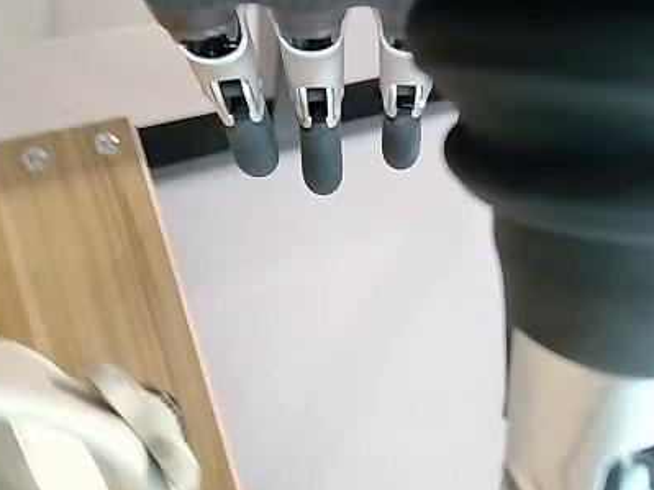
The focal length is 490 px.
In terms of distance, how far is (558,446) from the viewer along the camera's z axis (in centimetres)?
5.9

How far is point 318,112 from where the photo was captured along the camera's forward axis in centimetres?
14.3

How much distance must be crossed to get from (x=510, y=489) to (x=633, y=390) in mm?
27

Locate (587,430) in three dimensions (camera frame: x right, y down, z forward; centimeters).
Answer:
(3.1, 2.2, 5.6)

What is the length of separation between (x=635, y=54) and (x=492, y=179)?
17 millimetres

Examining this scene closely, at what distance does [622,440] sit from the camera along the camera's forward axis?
0.06 meters

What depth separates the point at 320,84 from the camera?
0.13 metres

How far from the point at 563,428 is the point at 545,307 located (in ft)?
0.05

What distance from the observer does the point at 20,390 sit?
99 mm

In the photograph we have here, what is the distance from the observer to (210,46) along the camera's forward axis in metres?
0.12

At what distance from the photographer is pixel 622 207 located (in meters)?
0.04

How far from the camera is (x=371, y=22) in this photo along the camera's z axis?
296mm

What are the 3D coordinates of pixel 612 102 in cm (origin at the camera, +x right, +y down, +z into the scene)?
(2.4, -1.2, 4.0)

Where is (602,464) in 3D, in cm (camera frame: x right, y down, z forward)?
(3.3, 2.6, 5.7)

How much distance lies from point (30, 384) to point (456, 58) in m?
0.10

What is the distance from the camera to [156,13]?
8.5 cm

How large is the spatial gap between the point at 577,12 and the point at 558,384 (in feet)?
0.13

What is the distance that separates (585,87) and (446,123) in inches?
10.74
